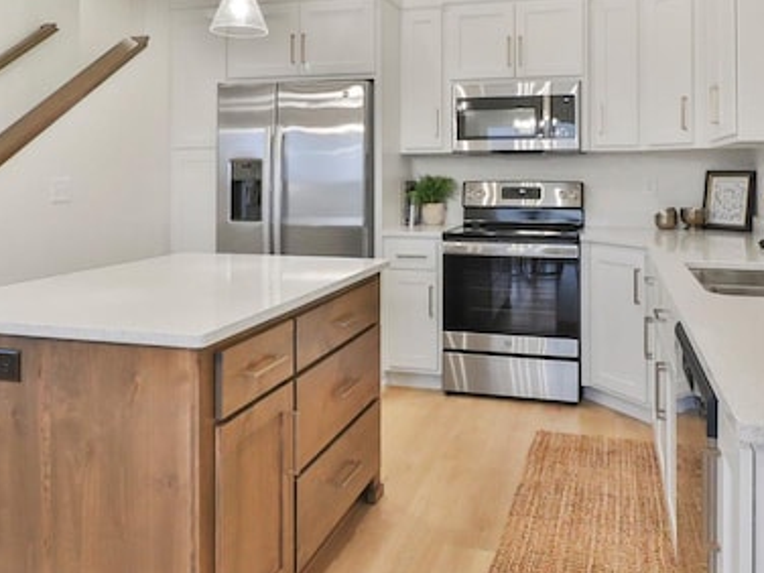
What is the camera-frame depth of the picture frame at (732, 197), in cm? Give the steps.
Opposite edges: (730, 170), (730, 231)
Actual span across the view ~ 34.5 cm
Apparent span = 231 - 170 = 61 px
Focal length ~ 630 px
Distance = focal length * actual span / apparent span = 630 * 34.5 / 61 = 356.3 cm
